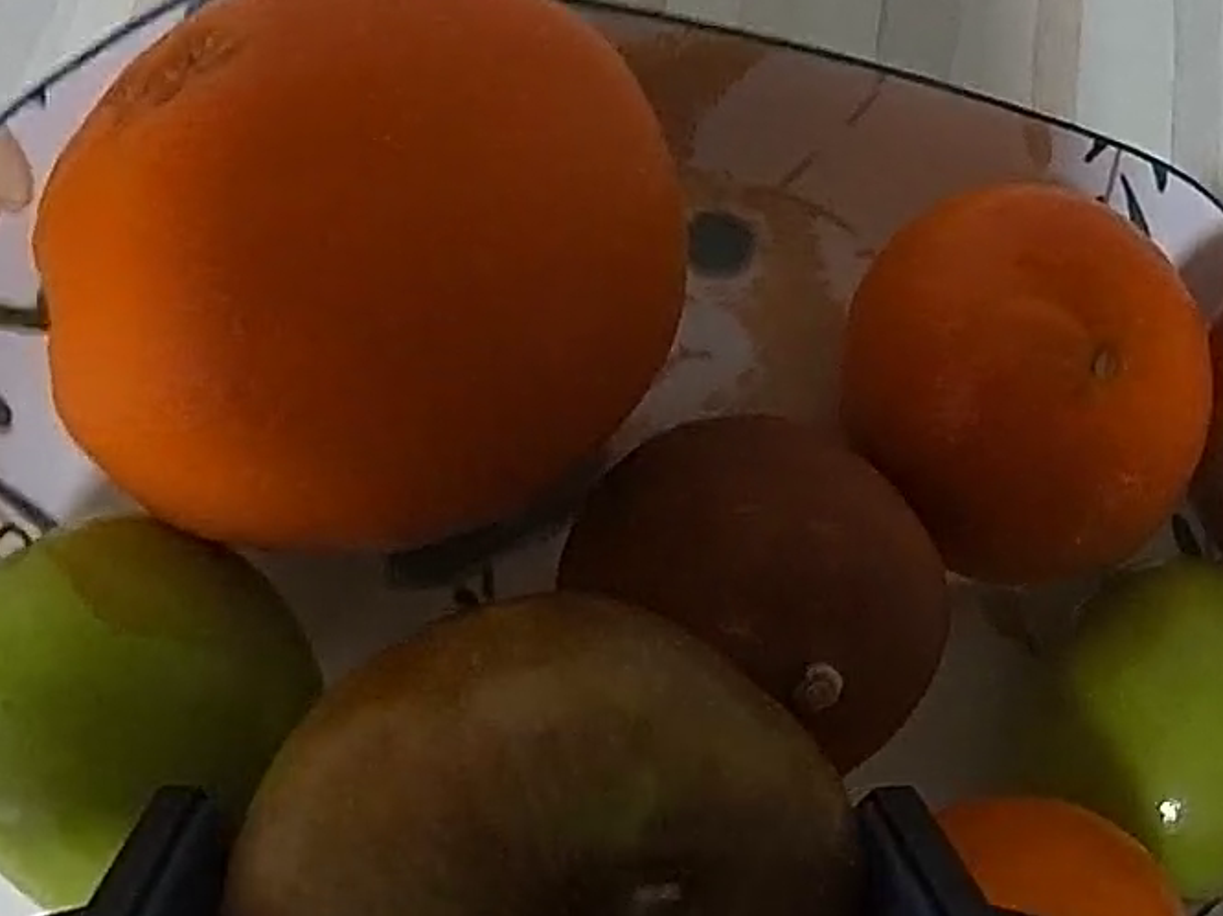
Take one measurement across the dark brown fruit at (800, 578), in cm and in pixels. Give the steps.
Actual span ≈ 5.2 cm
Opposite edges: (618, 462), (938, 667)
Span in pixels = √((938 − 618)² + (667 − 462)²) = 380 px
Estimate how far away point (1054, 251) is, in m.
0.151
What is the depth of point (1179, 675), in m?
0.156
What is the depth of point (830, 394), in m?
0.196
